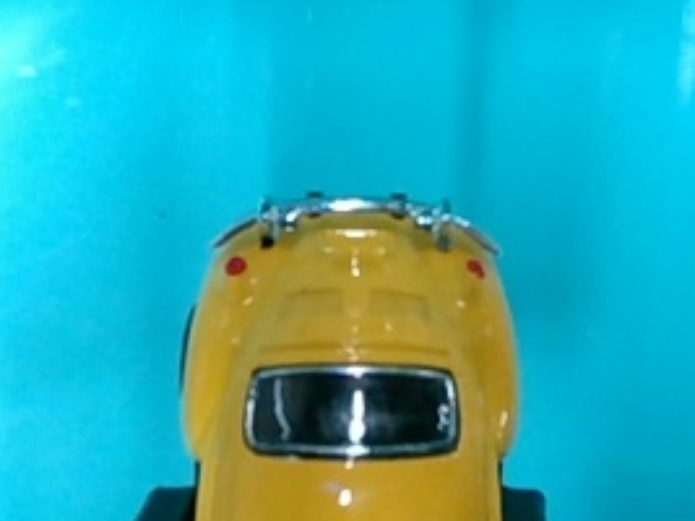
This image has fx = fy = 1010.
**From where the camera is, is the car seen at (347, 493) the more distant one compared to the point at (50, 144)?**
no

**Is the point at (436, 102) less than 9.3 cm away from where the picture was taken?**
no

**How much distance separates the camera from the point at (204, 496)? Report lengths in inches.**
about 5.1 in

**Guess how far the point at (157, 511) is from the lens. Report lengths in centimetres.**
about 15.5 cm

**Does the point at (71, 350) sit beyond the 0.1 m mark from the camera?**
yes

